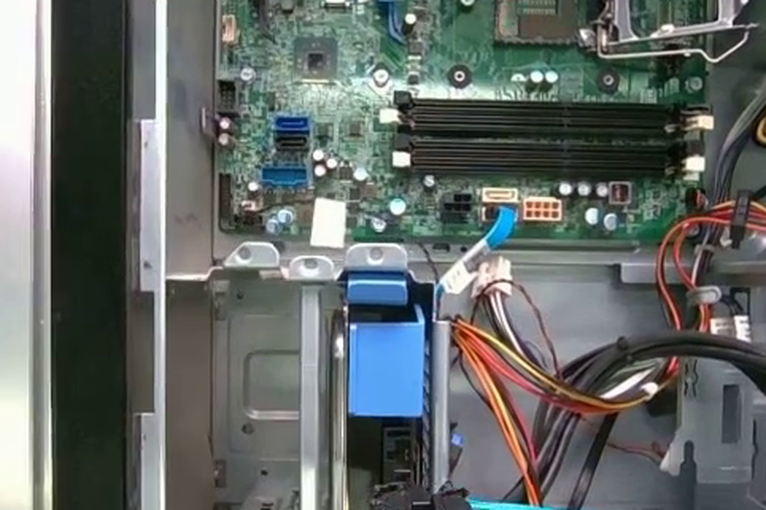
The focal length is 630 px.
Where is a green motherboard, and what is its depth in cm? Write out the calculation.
Location: (412, 81)
Edge pixels: (218, 69), (705, 71)
Apparent span = √((705 − 218)² + (71 − 69)²) = 487 px
True span ≈ 24.2 cm
Distance from the camera = focal length × true span / apparent span = 630 × 24.2 / 487 = 31.3 cm
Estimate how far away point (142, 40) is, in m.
0.160
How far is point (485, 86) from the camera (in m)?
0.312
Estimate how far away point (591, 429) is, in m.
0.330
